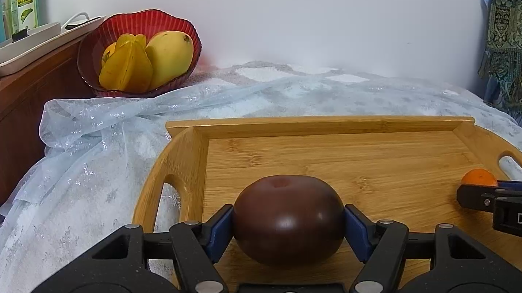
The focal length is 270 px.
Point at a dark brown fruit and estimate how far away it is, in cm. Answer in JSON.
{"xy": [288, 220], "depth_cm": 12.2}
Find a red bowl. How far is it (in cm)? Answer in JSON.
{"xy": [149, 23], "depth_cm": 43.1}
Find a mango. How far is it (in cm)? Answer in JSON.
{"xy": [171, 49], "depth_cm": 35.2}
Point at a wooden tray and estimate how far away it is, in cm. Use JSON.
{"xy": [398, 167], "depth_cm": 24.9}
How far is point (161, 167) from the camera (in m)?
0.180
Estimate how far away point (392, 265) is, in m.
0.070
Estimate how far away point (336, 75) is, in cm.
53.1
